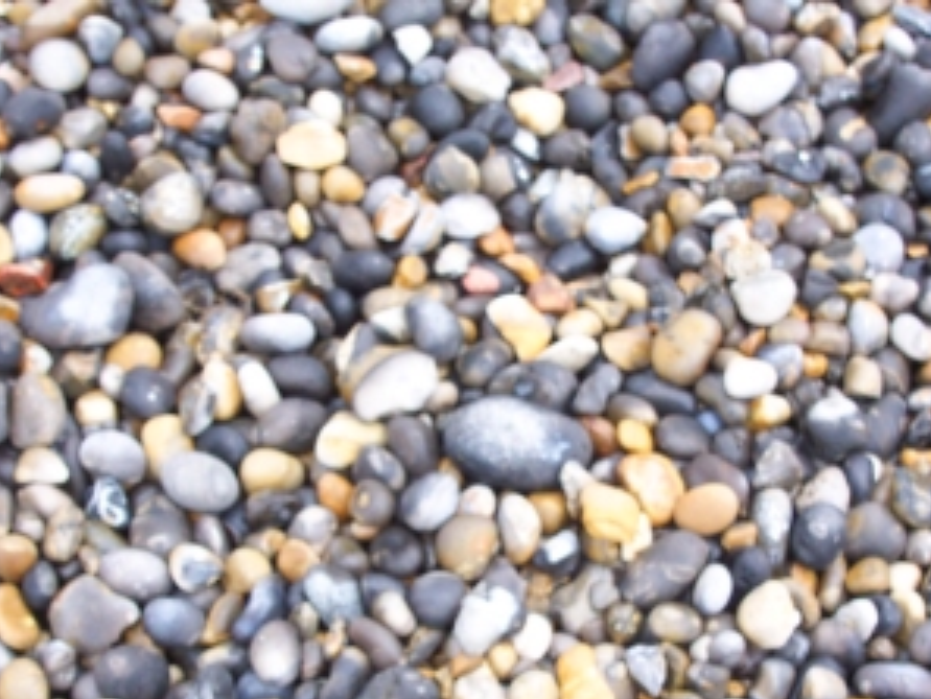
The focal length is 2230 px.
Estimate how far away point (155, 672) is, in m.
1.058
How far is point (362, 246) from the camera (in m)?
1.176
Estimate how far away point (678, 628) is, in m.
1.069
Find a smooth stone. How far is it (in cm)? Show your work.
Pixel: (515, 443)
Edges: (443, 434), (590, 452)
Size in the image = sqrt((590 - 443)**2 + (452 - 434)**2) = 148 px
Physical size ~ 7.3 cm
Depth = focal length * physical size / size in the image = 2230 * 7.3 / 148 = 110.0 cm
